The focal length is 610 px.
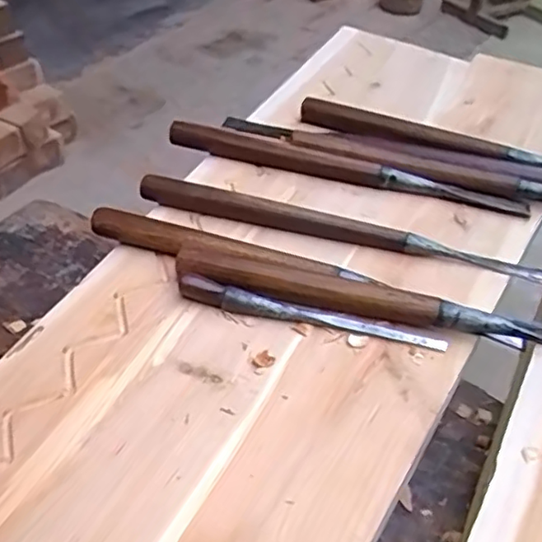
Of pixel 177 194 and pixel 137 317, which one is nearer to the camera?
pixel 137 317

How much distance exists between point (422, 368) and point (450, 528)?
0.09 metres

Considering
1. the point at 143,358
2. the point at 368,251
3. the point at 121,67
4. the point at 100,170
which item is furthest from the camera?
the point at 121,67

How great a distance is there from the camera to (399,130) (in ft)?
1.56

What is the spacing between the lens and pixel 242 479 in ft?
0.86

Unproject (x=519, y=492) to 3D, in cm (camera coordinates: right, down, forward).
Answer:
(10.7, 9.6, 25.3)

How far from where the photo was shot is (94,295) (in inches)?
13.69

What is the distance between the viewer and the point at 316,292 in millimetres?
335

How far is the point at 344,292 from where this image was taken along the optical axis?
1.095ft

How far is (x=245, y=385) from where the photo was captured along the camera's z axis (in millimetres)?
301

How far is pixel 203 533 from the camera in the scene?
0.24 metres

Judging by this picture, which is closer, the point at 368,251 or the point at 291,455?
the point at 291,455

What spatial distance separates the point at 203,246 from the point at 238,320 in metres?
0.05

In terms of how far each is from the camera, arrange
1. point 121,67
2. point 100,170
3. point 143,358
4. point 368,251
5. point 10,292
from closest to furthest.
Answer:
point 143,358
point 368,251
point 10,292
point 100,170
point 121,67

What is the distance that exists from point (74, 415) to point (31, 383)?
0.105 feet

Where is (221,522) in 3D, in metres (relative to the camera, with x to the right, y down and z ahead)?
(-0.021, 0.107, 0.247)

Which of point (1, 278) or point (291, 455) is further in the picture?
point (1, 278)

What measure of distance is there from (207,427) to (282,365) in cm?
5.2

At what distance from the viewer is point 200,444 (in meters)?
0.27

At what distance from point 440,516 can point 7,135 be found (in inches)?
55.39

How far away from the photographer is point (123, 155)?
5.338 ft

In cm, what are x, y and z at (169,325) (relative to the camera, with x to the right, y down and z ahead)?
(-5.5, 3.1, 33.0)

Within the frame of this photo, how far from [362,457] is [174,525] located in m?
0.09
